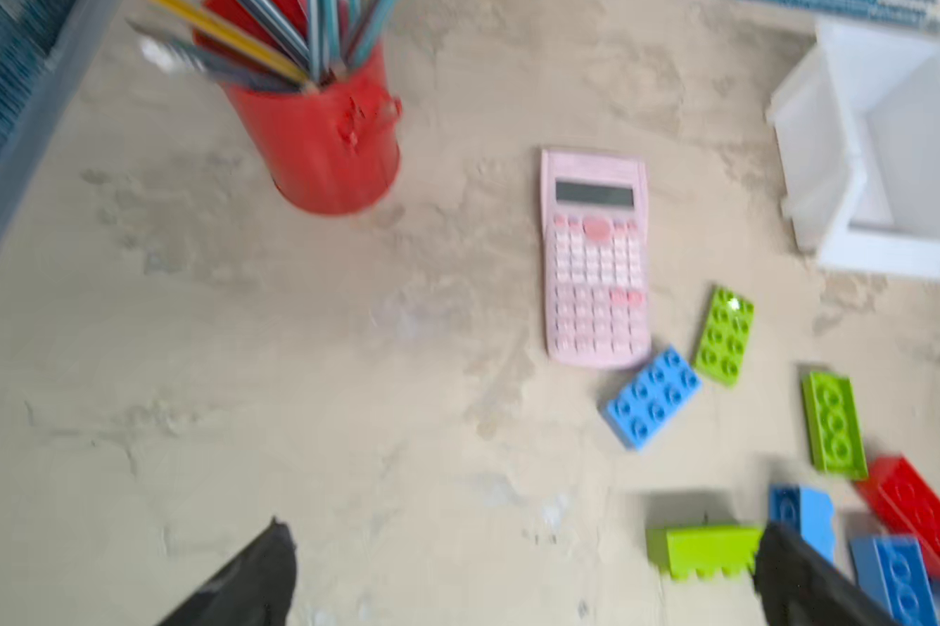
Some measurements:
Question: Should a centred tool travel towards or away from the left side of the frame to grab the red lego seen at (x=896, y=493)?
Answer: Away from

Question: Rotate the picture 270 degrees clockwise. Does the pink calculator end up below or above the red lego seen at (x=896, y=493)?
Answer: Below

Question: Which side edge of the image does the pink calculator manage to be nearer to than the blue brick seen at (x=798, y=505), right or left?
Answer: Left

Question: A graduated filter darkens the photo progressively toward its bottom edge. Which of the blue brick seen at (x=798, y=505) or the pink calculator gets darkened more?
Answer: The blue brick

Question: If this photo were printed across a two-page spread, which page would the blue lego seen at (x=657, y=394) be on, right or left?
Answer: Right

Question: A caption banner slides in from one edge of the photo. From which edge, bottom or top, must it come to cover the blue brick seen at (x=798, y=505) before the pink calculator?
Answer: Bottom

